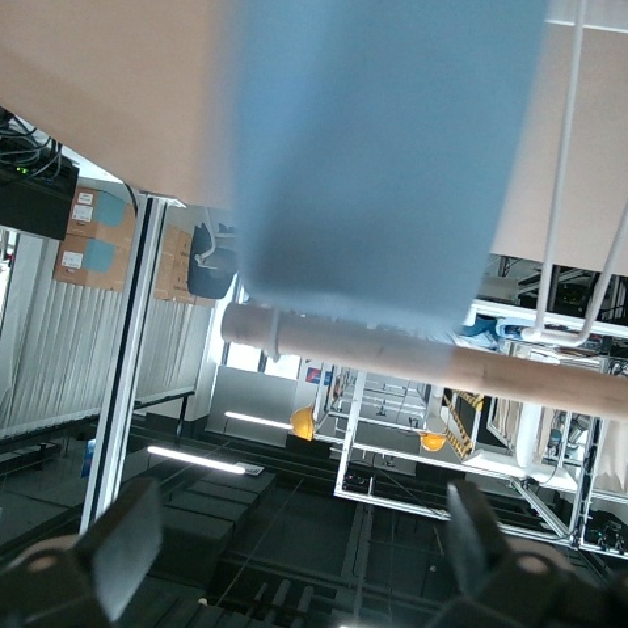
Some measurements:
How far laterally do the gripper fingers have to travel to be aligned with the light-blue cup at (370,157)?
right: 2 cm
